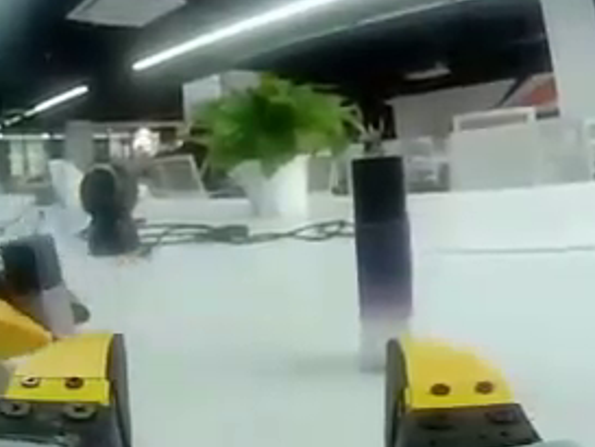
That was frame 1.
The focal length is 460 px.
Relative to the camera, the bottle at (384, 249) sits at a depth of 24 cm.
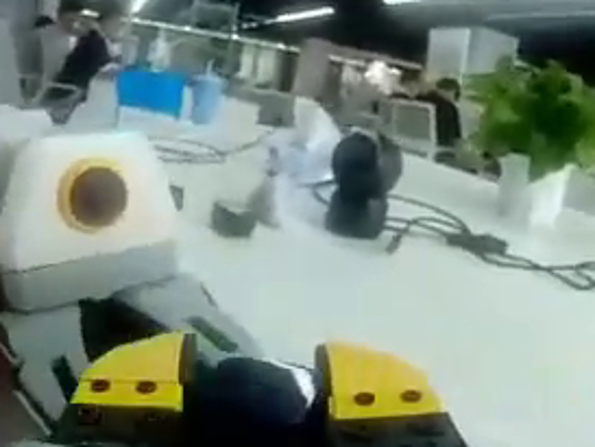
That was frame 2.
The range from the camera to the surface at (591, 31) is 386 cm.
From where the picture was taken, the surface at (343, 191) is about 60 cm away.
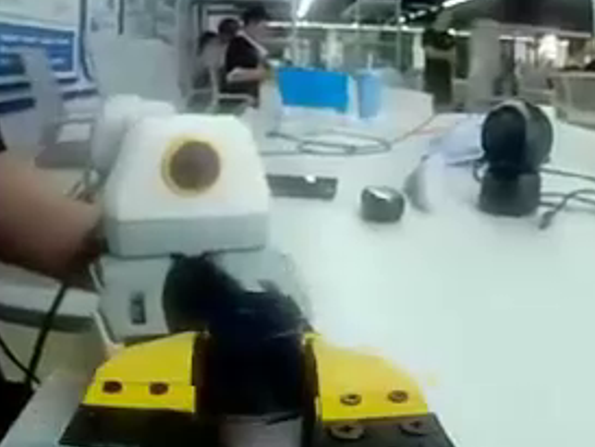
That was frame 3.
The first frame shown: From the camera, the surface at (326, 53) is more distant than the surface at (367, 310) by 482 cm.
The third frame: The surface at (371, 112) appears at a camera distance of 143 cm.
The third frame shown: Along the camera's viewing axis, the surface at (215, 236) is 19 cm out.
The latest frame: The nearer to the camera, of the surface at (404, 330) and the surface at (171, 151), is the surface at (171, 151).
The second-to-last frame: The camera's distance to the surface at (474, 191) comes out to 108 cm.
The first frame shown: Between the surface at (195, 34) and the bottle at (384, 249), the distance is 471 cm.
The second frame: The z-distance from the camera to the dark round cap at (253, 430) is 9 cm.
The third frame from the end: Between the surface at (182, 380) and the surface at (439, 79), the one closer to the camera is the surface at (182, 380).
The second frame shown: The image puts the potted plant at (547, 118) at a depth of 71 cm.
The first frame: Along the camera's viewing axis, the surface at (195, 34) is 438 cm out.
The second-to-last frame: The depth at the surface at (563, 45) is 417 cm.
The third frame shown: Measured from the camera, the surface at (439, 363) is 27 cm away.
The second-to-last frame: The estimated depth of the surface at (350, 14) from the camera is 489 cm.
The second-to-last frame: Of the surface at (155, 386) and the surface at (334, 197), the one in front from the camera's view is the surface at (155, 386).
